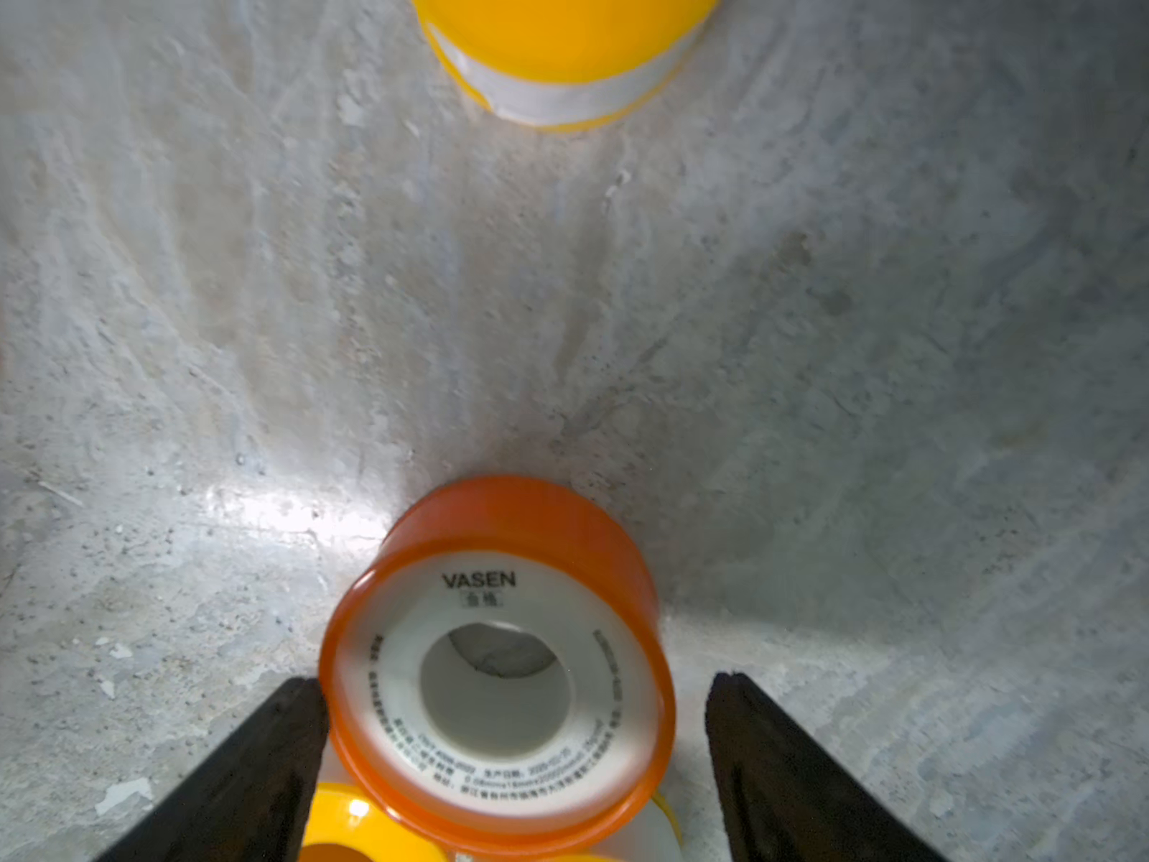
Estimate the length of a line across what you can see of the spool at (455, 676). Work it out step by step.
Physical span ≈ 6.3 cm
Edges: (327, 699), (658, 642)
Span in pixels = sqrt((658 - 327)^2 + (699 - 642)^2) = 336 px
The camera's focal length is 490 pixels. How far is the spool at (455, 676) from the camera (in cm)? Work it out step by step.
Depth = focal length * physical span / span in pixels = 490 * 6.3 / 336 = 9.2 cm
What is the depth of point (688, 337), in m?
0.100
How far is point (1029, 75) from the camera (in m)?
0.086
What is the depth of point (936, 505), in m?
0.105
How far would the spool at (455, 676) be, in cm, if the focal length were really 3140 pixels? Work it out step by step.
Depth = focal length * physical span / span in pixels = 3140 * 6.3 / 336 = 58.9 cm
